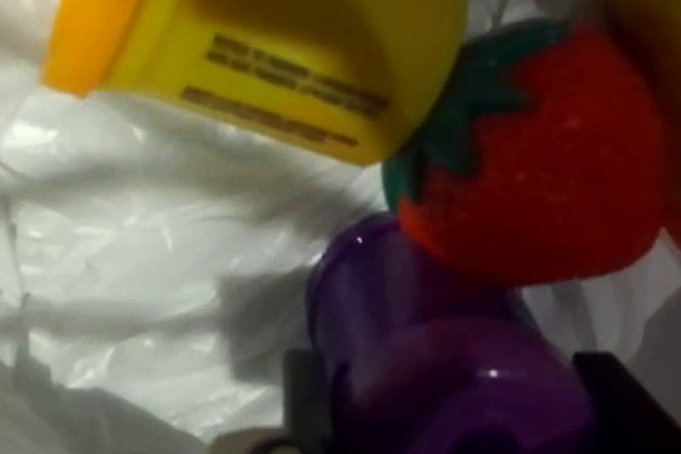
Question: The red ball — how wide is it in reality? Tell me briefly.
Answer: Just about 4.4 cm.

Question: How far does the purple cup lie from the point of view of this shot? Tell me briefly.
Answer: Depth: 14.0 cm.

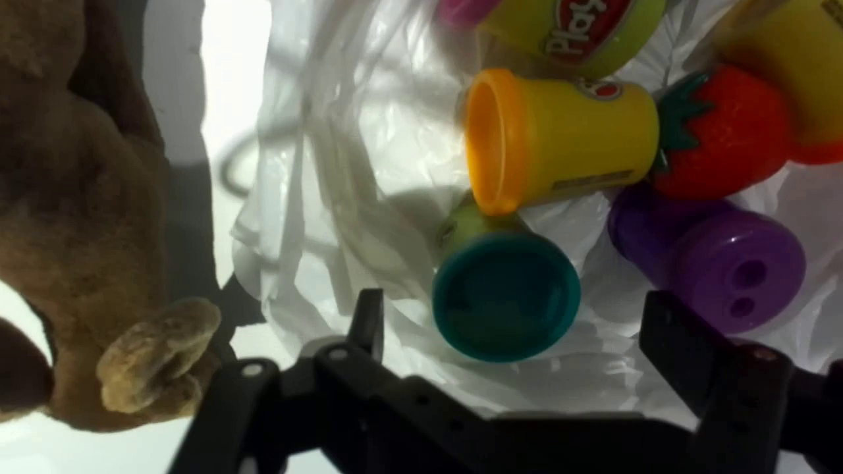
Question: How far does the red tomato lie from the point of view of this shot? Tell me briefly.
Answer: Depth: 15.2 cm.

